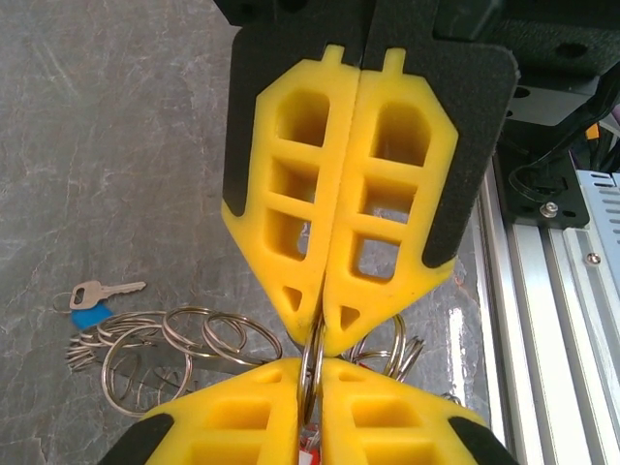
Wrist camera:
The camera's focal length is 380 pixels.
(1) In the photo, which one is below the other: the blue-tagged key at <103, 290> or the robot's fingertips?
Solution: the robot's fingertips
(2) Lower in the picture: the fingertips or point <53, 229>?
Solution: the fingertips
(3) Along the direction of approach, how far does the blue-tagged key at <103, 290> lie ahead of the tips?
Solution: ~6.6 inches
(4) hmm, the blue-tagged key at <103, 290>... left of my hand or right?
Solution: left
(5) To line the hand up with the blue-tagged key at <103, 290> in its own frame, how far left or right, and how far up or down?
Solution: left by 6.2 inches and down by 3.6 inches
